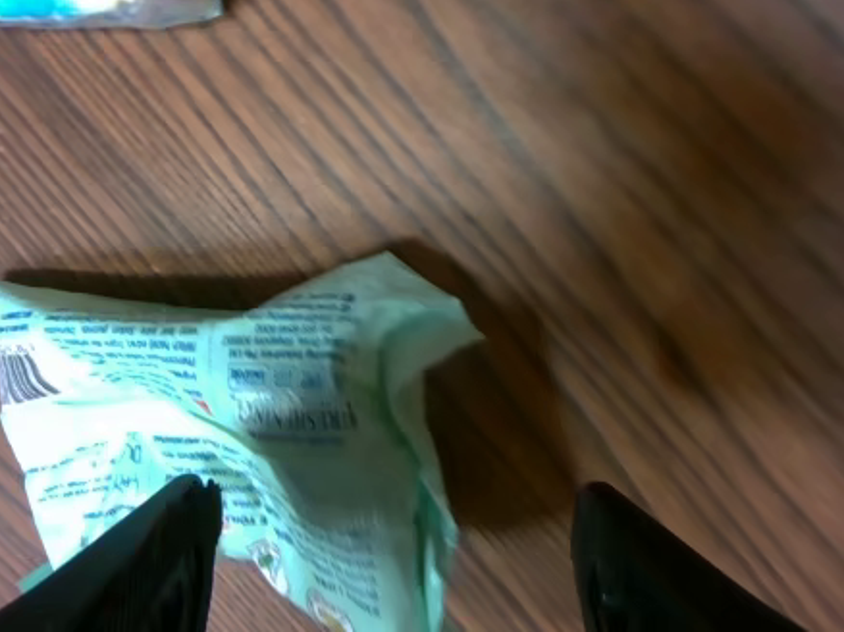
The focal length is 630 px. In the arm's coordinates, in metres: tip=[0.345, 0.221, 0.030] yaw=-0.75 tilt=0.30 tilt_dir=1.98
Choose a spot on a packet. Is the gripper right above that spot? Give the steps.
Packet: at (261, 399)
Going straight down, the gripper lands at: (428, 460)
Offset right in the picture ~ -0.028 m
Offset up in the picture ~ 0.011 m
Picture right, in the arm's axes = (cos(yaw), sin(yaw)) = (cos(-0.75), sin(-0.75)) = (0.732, -0.682)
Picture up, in the arm's axes = (-sin(yaw), cos(yaw)) = (0.682, 0.732)
Move = offset right * picture right + offset up * picture up = -0.028 * (0.732, -0.682) + 0.011 * (0.682, 0.732) = (-0.013, 0.027) m
Target = tip + move = (0.345, 0.221) + (-0.013, 0.027) = (0.332, 0.248) m
Length of the move = sqrt((-0.013)**2 + 0.027**2) = 0.030 m
Lined up (within 0.02 m)? 0.030 >= 0.02, so no
